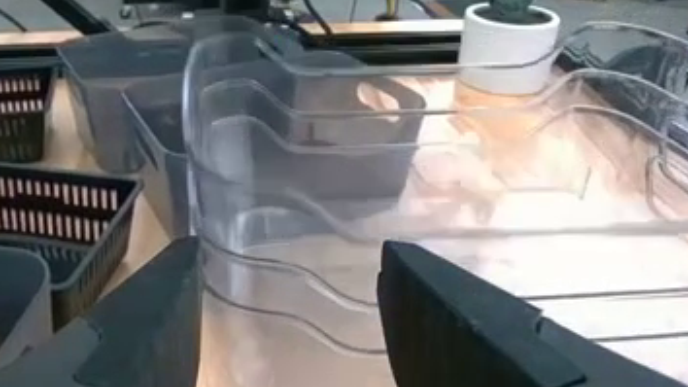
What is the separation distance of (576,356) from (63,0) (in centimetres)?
68.6

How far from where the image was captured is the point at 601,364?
70 millimetres

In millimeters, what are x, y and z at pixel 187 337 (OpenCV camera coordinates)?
(-22, 20, 87)

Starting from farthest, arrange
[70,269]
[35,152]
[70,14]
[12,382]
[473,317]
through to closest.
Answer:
1. [70,14]
2. [35,152]
3. [70,269]
4. [473,317]
5. [12,382]

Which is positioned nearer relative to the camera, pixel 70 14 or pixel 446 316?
pixel 446 316

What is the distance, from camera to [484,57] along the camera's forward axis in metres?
0.680

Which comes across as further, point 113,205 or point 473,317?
point 113,205

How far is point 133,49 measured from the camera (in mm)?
578

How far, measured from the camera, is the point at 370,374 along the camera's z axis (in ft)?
0.839

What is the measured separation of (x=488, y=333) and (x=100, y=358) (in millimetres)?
43

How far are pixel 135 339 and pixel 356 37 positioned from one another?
2.410ft

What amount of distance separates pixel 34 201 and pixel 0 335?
125 millimetres

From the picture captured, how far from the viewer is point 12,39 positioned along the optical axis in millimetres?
742

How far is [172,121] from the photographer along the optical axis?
473 millimetres

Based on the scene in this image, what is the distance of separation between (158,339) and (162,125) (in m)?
0.419

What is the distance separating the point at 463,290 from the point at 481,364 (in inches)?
0.50

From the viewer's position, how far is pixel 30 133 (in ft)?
1.600

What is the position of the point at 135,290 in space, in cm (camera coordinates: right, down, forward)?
(-2.7, 1.3, 7.9)

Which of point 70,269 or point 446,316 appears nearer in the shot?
point 446,316

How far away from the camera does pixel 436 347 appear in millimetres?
88

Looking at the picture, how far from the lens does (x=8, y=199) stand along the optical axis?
39.9 cm

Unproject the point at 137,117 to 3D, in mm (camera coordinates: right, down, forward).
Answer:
(-147, -53, 427)

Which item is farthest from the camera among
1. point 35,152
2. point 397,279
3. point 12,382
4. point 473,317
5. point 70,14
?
point 70,14
